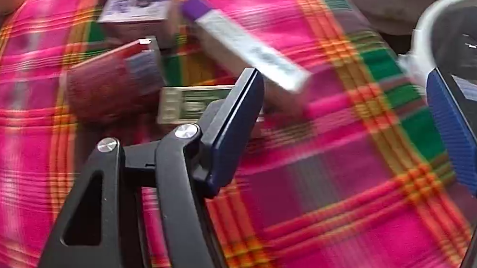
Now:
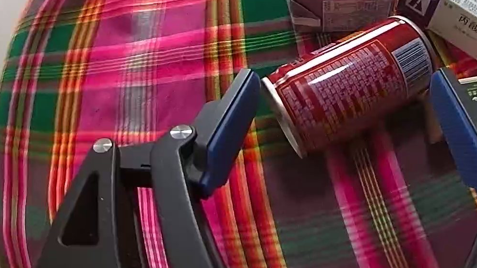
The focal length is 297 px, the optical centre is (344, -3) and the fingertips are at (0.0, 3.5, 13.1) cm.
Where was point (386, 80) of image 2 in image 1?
[120, 79]
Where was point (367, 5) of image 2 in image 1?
[147, 29]
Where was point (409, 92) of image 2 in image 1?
[141, 91]
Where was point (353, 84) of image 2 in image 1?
[100, 79]
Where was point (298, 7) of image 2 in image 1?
[106, 30]
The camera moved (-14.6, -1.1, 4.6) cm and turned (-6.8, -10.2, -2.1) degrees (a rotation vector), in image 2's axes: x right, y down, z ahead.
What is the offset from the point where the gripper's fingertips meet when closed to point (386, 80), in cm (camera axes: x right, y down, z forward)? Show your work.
In image 1: (120, 79)
Lens distortion: too large to triangulate
Depth by eye: about 14.0 cm
Right of the camera: about 2.0 cm
Down from the camera: about 4.1 cm
Offset = (right, down, depth) - fingertips = (2.0, 4.1, 14.0) - (0.0, 3.5, 13.1) = (2.0, 0.6, 0.9) cm
If I closed now, would that point be between the fingertips? maybe
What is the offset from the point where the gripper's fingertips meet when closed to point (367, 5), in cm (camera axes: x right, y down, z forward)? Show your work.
In image 1: (147, 29)
Lens distortion: too large to triangulate
Depth by eye: about 19.7 cm
Right of the camera = (x - centre x) * depth / focal length = (367 - 344) * 19.7 / 297 = 1.5 cm
Down from the camera = (y - centre y) * depth / focal length = (5 - (-3)) * 19.7 / 297 = 0.5 cm
Offset = (right, down, depth) - fingertips = (1.5, 0.5, 19.7) - (0.0, 3.5, 13.1) = (1.5, -3.0, 6.6) cm
If I closed now, would that point be between the fingertips? no
